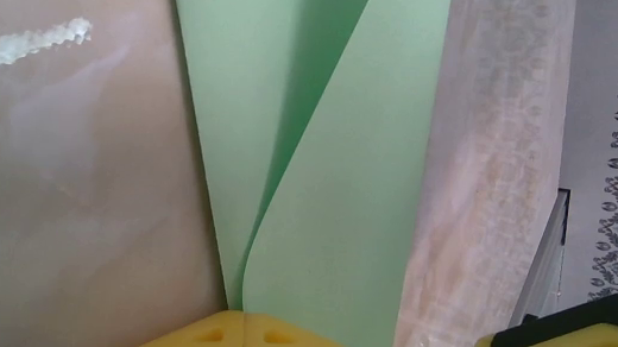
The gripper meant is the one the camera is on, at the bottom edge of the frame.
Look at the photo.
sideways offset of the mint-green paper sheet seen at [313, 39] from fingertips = Right by 14 mm.
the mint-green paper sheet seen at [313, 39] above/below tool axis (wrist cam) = Up by 53 mm.
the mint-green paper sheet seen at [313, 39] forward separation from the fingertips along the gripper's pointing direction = 27 mm.
